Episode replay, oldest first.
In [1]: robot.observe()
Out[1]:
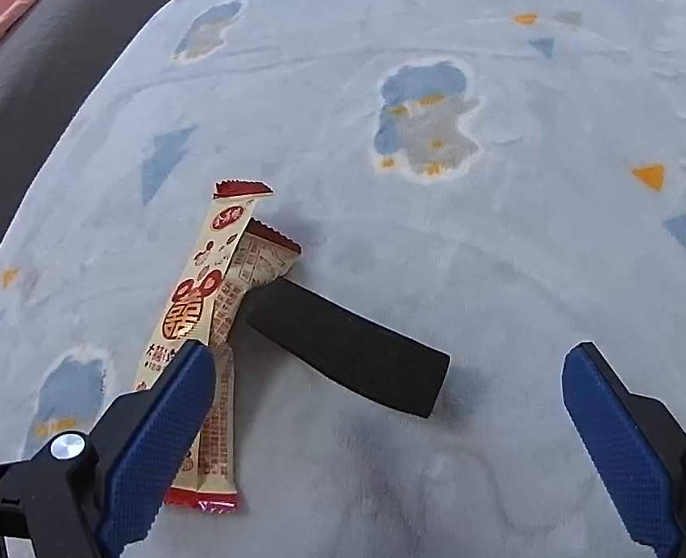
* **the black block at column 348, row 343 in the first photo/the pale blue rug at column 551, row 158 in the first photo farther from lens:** The pale blue rug.
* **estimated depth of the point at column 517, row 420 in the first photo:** 14.4 centimetres.
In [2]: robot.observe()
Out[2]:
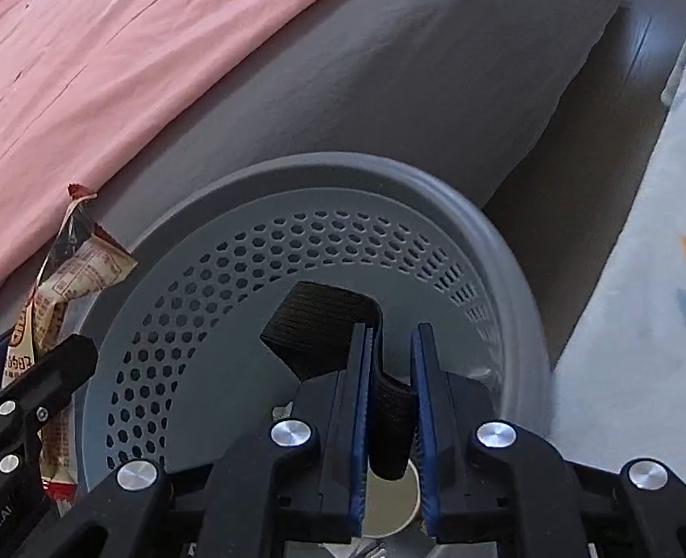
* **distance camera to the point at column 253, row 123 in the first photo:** 25.4 centimetres.
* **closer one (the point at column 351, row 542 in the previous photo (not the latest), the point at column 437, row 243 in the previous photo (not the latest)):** The point at column 351, row 542 in the previous photo (not the latest).
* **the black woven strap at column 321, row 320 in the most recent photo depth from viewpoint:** 13.6 centimetres.
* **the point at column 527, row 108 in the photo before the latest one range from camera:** 20.9 centimetres.
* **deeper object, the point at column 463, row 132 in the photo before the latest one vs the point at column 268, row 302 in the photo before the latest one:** The point at column 463, row 132 in the photo before the latest one.
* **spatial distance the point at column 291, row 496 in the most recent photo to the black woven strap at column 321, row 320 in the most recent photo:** 6.8 centimetres.
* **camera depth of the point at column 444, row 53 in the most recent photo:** 39.2 centimetres.
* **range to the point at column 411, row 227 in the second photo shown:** 26.3 centimetres.
